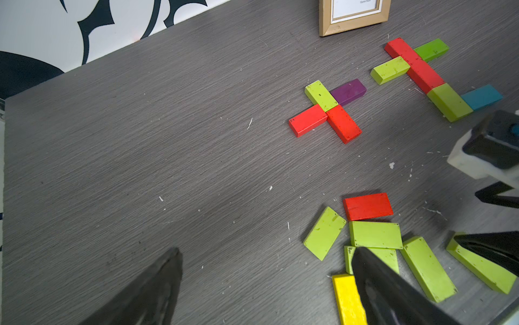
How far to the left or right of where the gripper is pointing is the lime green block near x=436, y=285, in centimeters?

right 20.4 centimeters

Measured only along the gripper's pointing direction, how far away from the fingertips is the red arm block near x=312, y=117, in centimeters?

23.7 centimeters

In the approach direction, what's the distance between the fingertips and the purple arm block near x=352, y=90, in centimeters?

26.9 centimeters

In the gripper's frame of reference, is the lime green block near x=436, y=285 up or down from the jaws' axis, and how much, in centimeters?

down 13.7 centimeters

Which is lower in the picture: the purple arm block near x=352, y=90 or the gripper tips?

the gripper tips

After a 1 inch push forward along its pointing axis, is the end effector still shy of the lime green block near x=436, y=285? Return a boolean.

true

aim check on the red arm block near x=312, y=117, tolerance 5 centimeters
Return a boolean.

false

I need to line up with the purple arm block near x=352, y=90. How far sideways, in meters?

right 0.154 meters

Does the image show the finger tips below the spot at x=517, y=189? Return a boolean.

true

